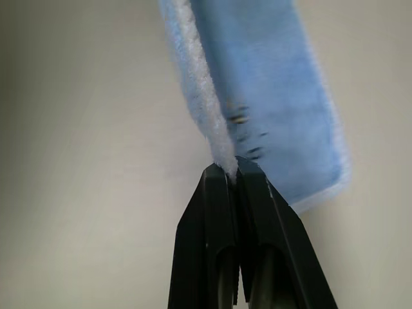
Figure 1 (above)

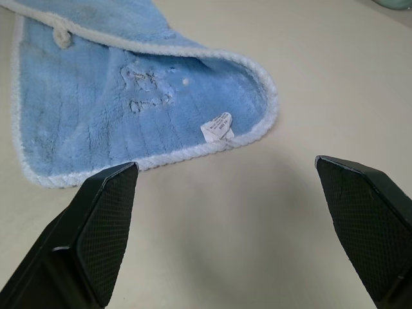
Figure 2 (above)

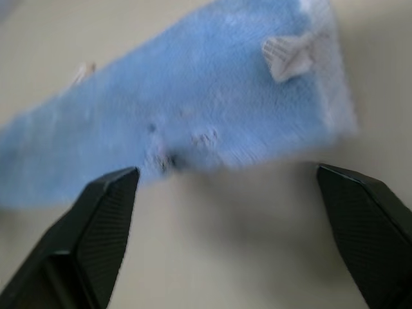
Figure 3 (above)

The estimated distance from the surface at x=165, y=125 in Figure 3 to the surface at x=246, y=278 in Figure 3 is 8cm.
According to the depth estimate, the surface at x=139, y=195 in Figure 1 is 18cm from the camera.
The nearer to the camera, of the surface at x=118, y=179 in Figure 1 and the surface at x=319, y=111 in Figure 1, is the surface at x=118, y=179 in Figure 1.
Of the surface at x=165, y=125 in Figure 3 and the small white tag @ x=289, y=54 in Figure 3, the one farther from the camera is the surface at x=165, y=125 in Figure 3.
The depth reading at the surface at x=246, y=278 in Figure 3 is 10cm.
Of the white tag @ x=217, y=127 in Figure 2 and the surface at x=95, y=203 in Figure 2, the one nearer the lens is the surface at x=95, y=203 in Figure 2.
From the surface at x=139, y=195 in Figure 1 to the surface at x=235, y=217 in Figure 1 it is 12cm.
